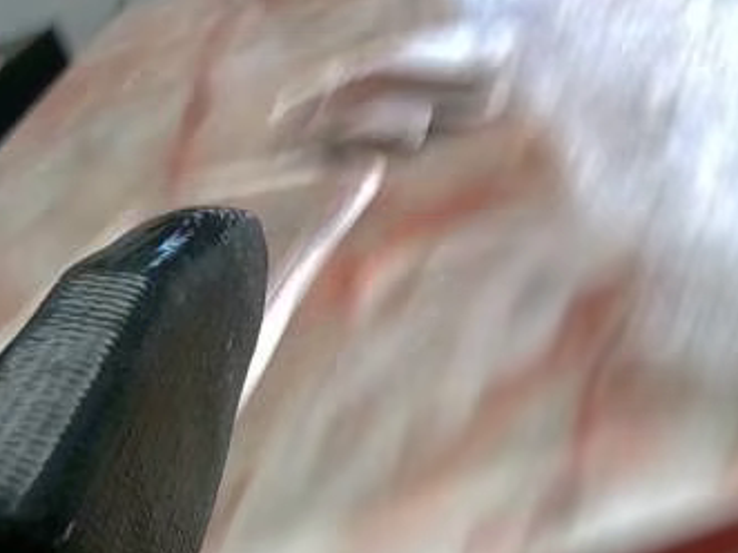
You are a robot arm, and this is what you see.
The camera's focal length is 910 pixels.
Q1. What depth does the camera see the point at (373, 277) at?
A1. Approximately 289 millimetres.

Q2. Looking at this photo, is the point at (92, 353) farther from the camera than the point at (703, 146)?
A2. No.

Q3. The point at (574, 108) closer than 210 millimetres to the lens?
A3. No.

